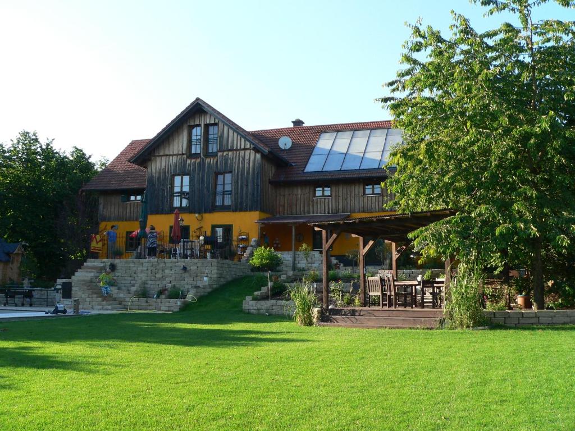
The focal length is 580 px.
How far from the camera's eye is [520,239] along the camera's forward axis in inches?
517

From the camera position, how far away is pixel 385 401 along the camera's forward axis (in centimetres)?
602

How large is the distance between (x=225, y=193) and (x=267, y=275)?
804 cm

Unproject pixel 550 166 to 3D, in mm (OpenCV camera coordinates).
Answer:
(6075, -1135, 13477)

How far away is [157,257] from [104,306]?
4.13 meters

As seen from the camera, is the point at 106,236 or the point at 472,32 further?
the point at 106,236

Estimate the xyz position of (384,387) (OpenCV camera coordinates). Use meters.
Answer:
(1.11, 1.95, 6.62)

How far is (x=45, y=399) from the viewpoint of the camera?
20.4 ft

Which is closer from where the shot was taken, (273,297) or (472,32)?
(472,32)

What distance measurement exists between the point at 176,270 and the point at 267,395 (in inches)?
668

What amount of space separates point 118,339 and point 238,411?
244 inches

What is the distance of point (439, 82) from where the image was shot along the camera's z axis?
14.5 meters

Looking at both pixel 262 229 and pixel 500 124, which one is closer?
pixel 500 124

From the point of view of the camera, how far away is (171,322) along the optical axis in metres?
15.1

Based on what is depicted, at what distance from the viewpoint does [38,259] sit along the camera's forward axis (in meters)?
34.2

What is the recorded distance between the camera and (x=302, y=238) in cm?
2848

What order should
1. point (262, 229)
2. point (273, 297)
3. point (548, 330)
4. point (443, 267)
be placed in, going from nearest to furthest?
point (548, 330) < point (273, 297) < point (443, 267) < point (262, 229)

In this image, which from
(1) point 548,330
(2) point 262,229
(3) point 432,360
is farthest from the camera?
(2) point 262,229

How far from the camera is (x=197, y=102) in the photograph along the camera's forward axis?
95.2ft

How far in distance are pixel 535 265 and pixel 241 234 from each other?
16.0 m

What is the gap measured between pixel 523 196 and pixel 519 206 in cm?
104

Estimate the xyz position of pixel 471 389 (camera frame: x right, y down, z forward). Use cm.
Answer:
(201, 191, 639)

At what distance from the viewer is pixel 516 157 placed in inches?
520
